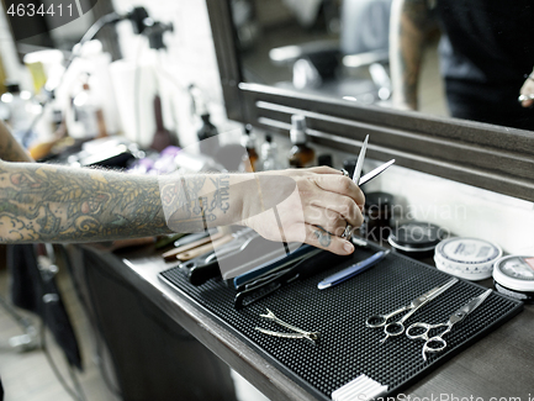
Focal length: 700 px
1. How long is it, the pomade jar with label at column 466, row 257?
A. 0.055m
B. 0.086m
B
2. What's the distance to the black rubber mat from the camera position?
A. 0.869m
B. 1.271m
A
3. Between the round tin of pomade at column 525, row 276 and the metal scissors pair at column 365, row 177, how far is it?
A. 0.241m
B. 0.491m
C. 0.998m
A
